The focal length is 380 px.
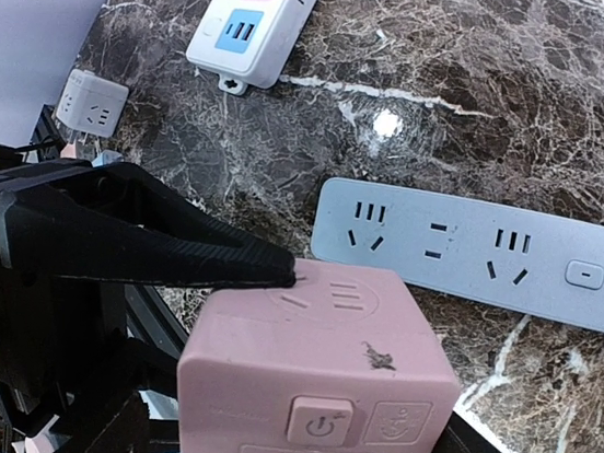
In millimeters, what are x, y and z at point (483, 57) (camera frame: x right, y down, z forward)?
(103, -94, 180)

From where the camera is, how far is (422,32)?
198mm

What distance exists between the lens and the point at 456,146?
18.7 cm

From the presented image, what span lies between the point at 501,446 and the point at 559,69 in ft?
0.67

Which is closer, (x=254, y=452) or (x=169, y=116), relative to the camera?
(x=254, y=452)

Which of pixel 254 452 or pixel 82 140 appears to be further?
pixel 82 140

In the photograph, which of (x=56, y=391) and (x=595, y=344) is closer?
(x=56, y=391)

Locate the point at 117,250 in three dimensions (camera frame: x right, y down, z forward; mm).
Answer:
(-44, 6, 83)

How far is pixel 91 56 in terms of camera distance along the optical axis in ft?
1.38

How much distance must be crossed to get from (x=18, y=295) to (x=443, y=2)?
0.26 meters

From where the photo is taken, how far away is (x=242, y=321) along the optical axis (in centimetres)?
8.0

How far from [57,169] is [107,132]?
28.6cm

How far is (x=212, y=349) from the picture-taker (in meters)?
0.07

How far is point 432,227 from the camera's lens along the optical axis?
0.541 feet

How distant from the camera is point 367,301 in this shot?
0.316 feet

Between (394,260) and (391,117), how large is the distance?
86mm

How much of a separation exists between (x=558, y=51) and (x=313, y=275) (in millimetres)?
181

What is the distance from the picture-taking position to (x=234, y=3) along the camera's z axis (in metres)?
0.24

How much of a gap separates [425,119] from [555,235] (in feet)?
0.32

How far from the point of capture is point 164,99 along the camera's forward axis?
31.7 cm

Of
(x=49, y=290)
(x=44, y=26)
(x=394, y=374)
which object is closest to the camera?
(x=394, y=374)

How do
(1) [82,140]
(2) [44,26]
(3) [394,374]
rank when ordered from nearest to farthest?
(3) [394,374], (1) [82,140], (2) [44,26]

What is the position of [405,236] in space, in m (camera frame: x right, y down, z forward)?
(0.048, 0.005, 0.171)
